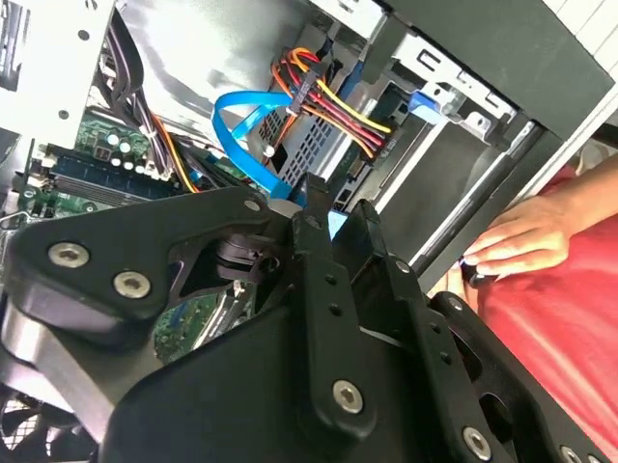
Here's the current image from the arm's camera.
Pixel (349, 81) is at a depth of 21.9 cm.
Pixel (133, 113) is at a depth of 23.2 cm.
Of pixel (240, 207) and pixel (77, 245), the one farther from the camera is pixel (240, 207).
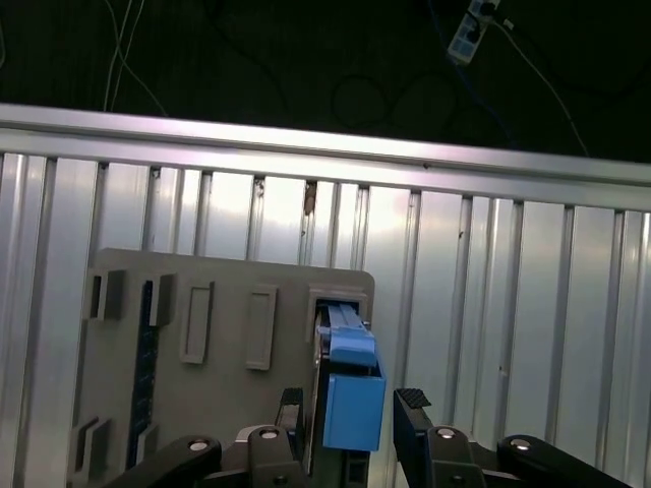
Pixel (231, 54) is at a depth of 113.6 cm.
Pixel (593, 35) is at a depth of 115.2 cm.
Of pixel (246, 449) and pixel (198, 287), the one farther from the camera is pixel (198, 287).
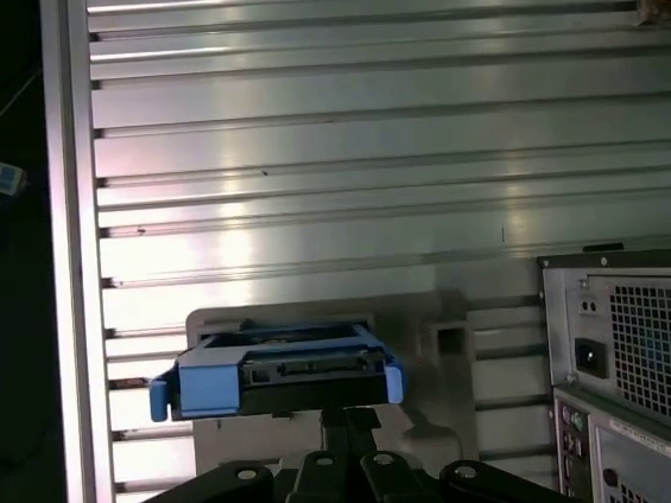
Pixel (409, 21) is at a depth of 38.3 cm.
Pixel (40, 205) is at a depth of 114.3 cm.
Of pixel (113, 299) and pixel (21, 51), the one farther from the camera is pixel (21, 51).
